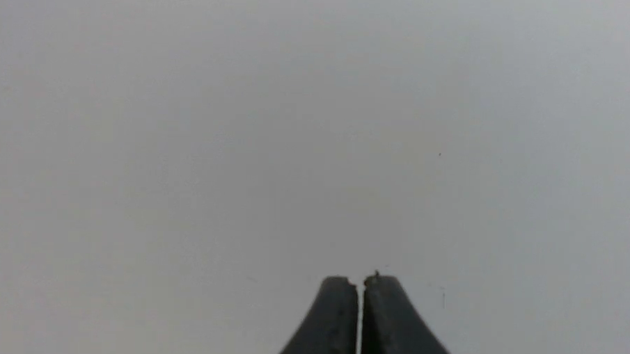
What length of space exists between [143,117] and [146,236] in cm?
10.7

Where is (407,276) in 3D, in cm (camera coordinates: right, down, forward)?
(8.7, 9.4, 58.9)

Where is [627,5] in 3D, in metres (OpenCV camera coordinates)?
(0.282, -0.155, 0.553)

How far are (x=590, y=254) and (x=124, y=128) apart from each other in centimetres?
44.6

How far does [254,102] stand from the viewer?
1.846 ft

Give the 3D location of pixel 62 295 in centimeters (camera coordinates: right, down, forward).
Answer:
(-22.7, 10.7, 58.4)

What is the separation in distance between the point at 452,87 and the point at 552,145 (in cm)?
10.9

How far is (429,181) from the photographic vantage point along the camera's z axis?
22.68 inches

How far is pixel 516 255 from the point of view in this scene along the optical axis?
0.588m

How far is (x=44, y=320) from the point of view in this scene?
587 mm

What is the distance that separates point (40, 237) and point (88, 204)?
2.03 inches

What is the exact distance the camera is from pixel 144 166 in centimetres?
56.9

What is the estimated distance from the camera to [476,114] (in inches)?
22.36

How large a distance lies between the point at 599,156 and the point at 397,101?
0.649 feet

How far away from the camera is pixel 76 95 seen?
0.559 meters

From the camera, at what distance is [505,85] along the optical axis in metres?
0.564

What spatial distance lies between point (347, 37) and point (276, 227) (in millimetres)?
184

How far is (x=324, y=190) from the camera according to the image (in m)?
0.576
